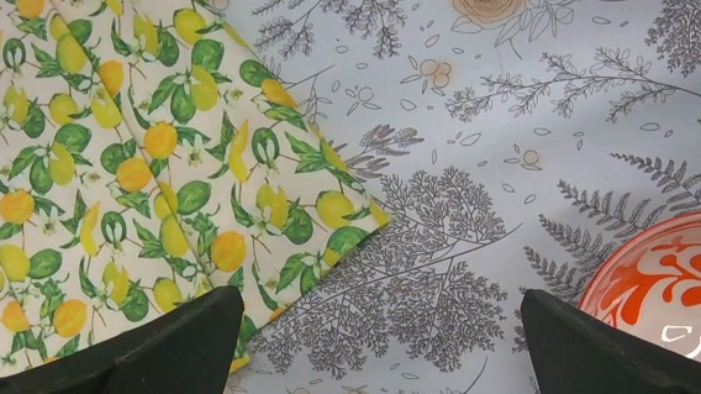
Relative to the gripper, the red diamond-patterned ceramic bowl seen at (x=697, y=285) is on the right.
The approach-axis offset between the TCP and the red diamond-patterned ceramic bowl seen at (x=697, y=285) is 4.2 centimetres.
